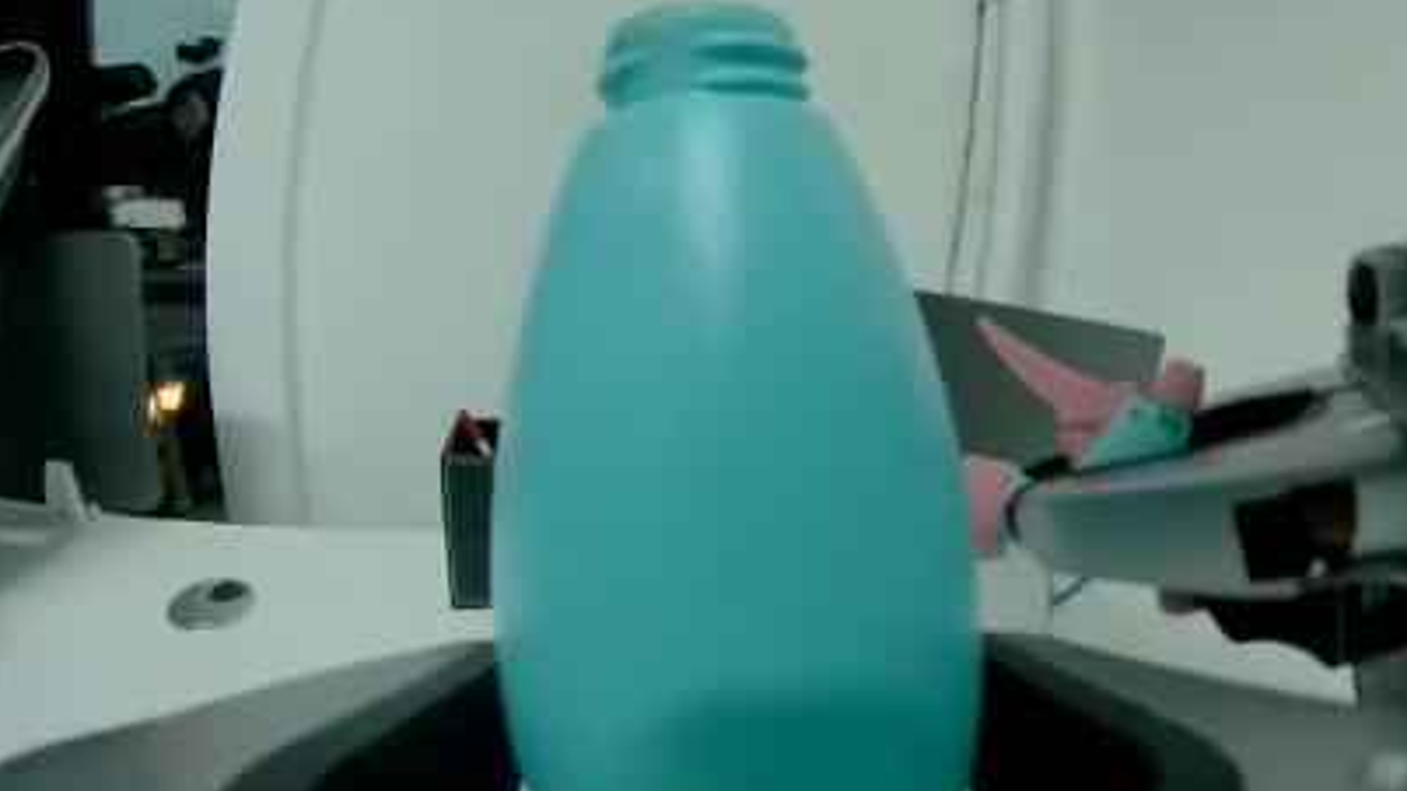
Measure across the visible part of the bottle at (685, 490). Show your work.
True size ~ 7.3 cm
Edges: (496, 503), (961, 473)
Apparent size = sqrt((961 - 496)**2 + (503 - 473)**2) = 466 px
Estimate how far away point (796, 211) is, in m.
0.072
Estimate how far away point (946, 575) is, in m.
0.074
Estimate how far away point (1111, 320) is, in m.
0.804
